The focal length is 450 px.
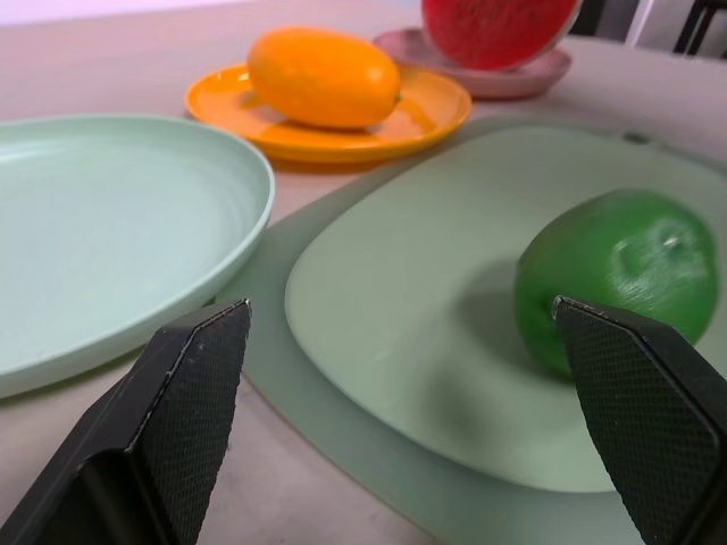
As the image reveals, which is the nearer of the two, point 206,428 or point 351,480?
point 206,428

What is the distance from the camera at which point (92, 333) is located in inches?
5.64

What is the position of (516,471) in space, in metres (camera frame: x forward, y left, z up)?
(0.114, -0.039, -0.051)

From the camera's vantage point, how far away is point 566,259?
0.127 meters

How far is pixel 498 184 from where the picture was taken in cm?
24.6

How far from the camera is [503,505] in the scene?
10.8 cm

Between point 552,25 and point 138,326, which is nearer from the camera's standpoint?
point 138,326

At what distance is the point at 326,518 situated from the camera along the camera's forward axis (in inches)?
4.12

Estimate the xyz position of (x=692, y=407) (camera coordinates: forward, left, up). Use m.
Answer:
(0.061, -0.045, -0.018)

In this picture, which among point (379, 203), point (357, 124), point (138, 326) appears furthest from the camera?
point (357, 124)

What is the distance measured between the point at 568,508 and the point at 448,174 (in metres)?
0.184

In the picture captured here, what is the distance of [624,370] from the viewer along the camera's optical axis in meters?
0.076

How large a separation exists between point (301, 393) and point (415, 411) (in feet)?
0.110

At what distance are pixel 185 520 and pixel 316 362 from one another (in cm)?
7.4

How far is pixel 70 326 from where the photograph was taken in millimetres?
147

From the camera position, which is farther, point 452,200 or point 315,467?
point 452,200

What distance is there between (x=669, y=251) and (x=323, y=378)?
104 millimetres

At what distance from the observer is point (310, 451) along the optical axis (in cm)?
11.8

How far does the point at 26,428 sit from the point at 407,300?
12.1 centimetres

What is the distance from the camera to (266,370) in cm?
13.8

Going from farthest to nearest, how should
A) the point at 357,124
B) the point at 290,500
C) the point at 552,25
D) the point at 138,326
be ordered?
the point at 552,25 > the point at 357,124 > the point at 138,326 > the point at 290,500

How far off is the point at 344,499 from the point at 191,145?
20.4 cm

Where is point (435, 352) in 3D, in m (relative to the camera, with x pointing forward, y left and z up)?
(0.147, -0.024, -0.026)
